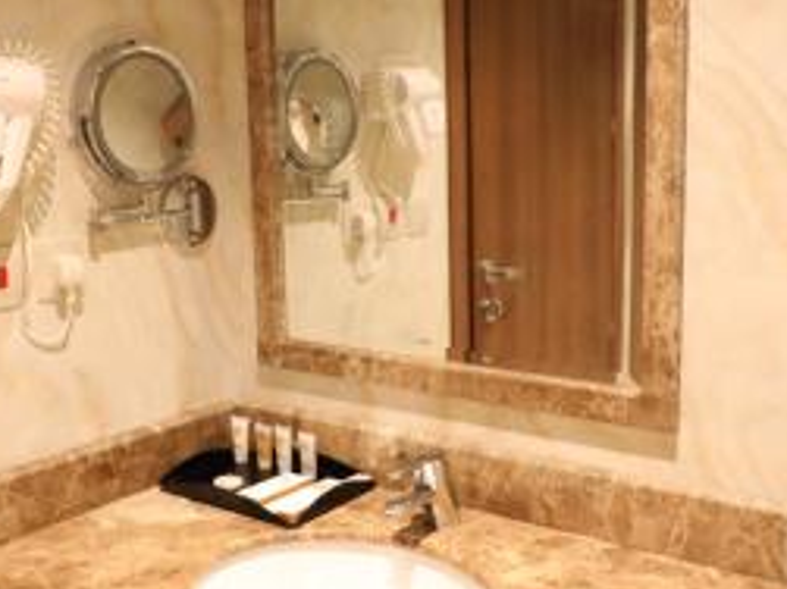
The Euclidean distance from the wall mounted mirror at <478, 73> to the black tray at <224, 499> measures sixty-five centimetres.
The distance from the spot at <707, 490> to the spot at <158, 86> is eighty-nine centimetres.
The estimated depth of the wall mounted mirror at <478, 73> from the camera is one hundred seventy-four centimetres.
Looking through the camera, the black tray at <224, 499> is about one hundred eighty-four centimetres away.
Between the spot at <707, 490> and the spot at <158, 86>, the one that comes first in depth is the spot at <707, 490>.
The picture puts the spot at <449, 76> at a depth of one hundred seventy-six centimetres.
